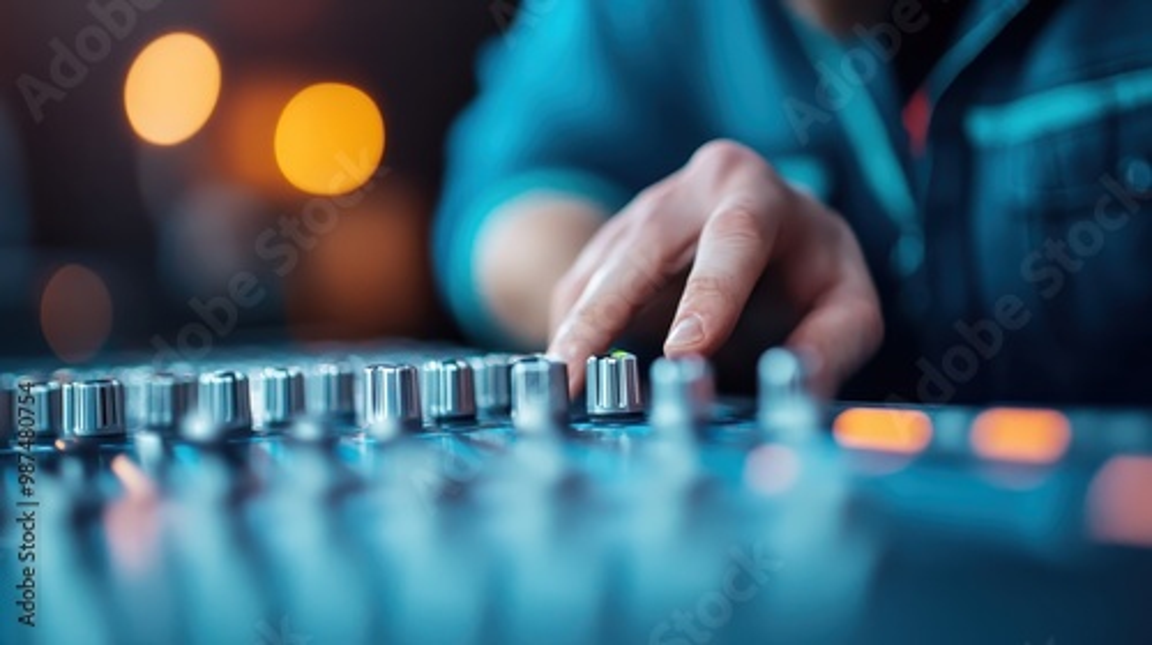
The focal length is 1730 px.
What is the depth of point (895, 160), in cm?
51.7
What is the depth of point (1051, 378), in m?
0.499
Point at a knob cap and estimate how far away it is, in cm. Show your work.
Position in the image: (786, 392)
Edges: (775, 348), (796, 431)
Size in pixels = √((796 - 775)² + (431 - 348)²) = 86 px
Physical size ≈ 1.7 cm
Distance from the camera = focal length × physical size / size in pixels = 1730 × 1.7 / 86 = 34.2 cm
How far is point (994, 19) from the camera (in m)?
0.498
